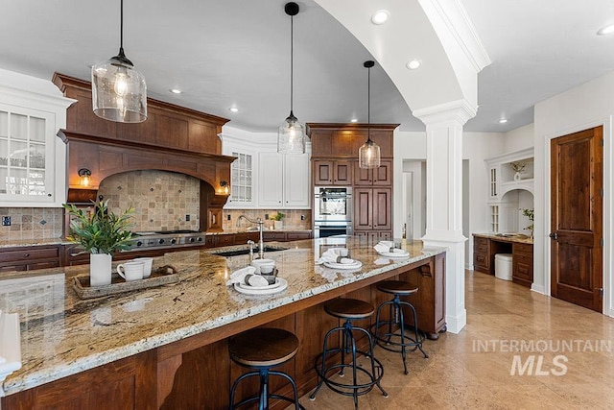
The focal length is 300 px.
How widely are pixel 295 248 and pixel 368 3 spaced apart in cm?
211

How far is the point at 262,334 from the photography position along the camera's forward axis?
1584 millimetres

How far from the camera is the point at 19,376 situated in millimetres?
710

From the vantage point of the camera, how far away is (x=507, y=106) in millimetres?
4637

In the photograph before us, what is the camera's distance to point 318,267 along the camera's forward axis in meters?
2.01

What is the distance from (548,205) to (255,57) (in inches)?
175

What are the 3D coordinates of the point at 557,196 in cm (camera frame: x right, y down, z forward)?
(349, -12, 418)

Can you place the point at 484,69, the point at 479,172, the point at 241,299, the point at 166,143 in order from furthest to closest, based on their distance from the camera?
the point at 479,172
the point at 166,143
the point at 484,69
the point at 241,299

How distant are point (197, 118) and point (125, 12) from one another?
2471 millimetres

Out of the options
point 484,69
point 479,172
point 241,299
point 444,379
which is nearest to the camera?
point 241,299

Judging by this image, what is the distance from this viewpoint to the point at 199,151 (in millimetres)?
4840

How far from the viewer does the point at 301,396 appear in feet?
6.63

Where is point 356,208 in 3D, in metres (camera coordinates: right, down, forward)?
(0.88, 0.07, 5.34)

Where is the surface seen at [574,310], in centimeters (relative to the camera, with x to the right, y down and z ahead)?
(329, 130, 370)

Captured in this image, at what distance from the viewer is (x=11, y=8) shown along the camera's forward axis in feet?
7.75

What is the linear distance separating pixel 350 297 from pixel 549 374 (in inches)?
63.0

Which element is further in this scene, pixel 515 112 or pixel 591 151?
pixel 515 112

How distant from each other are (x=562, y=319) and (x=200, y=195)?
17.6 feet

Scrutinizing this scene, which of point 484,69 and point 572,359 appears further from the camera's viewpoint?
point 484,69

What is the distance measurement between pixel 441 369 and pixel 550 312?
7.39 ft

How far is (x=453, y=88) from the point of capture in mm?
2846

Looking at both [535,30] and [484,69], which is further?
[484,69]

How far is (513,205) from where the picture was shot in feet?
19.7
